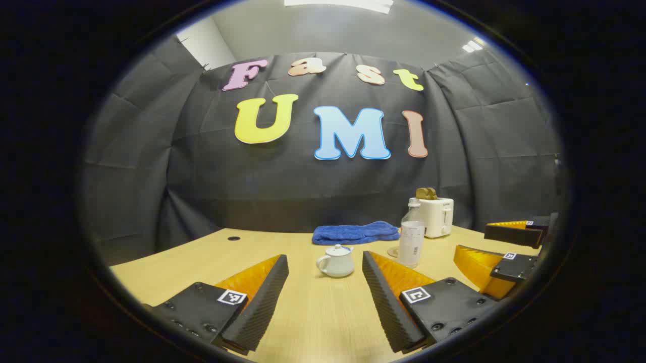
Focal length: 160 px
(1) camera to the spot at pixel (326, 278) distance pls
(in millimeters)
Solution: 347
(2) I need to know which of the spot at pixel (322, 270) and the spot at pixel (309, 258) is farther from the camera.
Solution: spot at pixel (309, 258)
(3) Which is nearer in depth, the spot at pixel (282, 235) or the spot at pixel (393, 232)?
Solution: spot at pixel (393, 232)
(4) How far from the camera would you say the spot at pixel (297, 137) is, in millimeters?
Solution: 757
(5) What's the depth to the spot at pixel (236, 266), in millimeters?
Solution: 366
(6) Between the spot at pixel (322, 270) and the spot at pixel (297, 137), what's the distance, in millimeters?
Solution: 664
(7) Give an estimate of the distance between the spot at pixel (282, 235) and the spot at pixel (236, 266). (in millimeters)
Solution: 350
